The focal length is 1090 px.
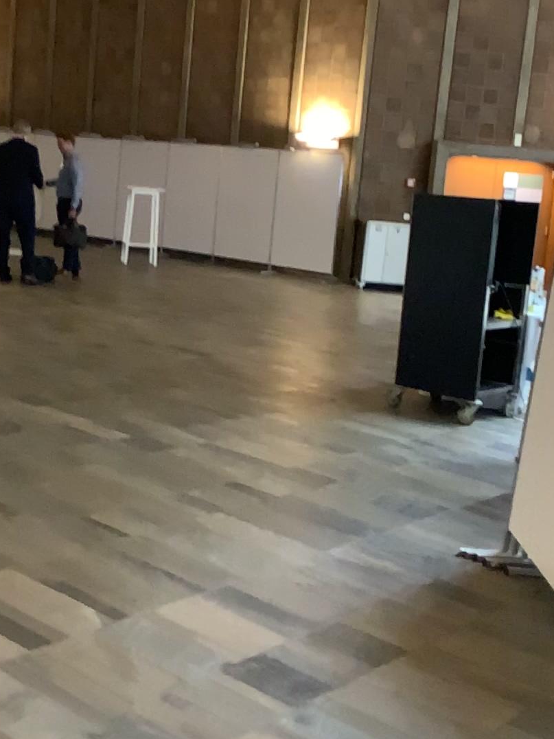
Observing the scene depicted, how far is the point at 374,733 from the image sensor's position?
10.4ft

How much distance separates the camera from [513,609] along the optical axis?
4218 millimetres

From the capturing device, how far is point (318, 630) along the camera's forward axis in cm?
383

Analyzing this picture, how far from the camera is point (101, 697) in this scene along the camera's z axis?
3202 mm

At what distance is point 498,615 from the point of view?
4.15 meters

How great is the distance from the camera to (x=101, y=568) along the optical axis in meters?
4.19
